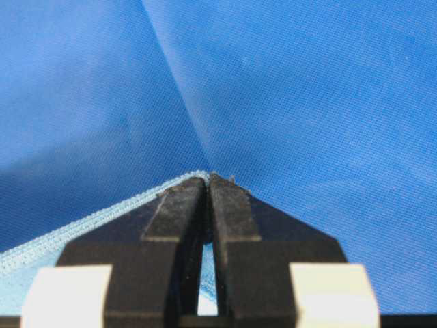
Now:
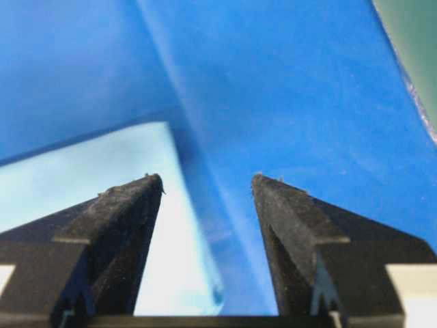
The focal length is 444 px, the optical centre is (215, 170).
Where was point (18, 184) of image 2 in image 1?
out of view
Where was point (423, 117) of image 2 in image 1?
out of view
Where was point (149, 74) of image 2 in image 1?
[105, 53]
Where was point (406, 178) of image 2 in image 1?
out of view
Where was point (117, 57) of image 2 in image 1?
[61, 32]
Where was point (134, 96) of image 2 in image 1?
[86, 83]
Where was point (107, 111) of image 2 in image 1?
[51, 106]
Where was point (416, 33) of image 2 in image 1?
out of view
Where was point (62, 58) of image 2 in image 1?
out of view
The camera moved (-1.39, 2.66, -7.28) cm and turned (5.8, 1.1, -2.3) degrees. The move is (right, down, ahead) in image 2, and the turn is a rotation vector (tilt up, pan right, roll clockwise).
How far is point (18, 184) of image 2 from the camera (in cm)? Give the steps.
Match in image 1: out of view, so can't triangulate
Depth ~ 27.6 cm
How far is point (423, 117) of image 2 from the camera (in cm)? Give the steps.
Match in image 1: out of view, so can't triangulate
Depth ~ 33.2 cm
